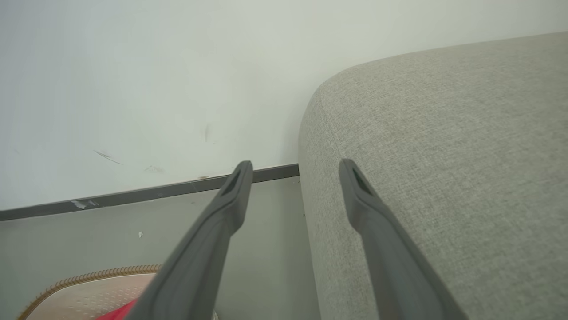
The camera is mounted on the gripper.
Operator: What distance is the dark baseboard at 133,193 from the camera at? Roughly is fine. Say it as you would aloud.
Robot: Twenty-four inches
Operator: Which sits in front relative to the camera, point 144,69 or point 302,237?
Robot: Point 144,69
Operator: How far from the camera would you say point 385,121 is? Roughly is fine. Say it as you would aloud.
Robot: Seven inches
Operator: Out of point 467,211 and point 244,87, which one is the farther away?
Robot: Point 244,87
